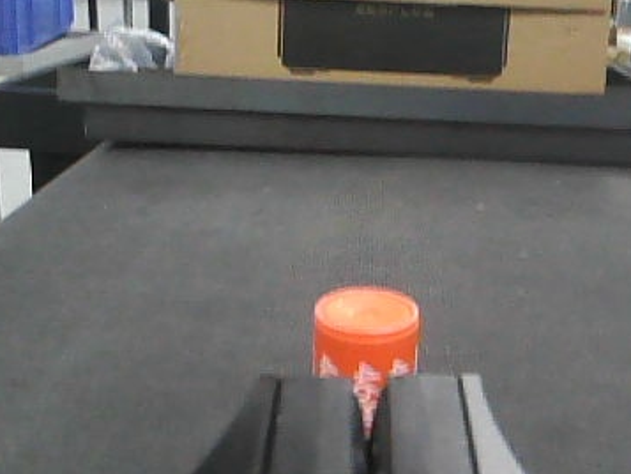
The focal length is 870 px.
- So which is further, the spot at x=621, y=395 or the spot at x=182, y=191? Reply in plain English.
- The spot at x=182, y=191 is farther.
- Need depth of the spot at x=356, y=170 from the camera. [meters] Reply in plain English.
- 0.867 meters or so.
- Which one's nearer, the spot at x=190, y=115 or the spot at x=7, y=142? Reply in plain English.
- It's the spot at x=190, y=115.
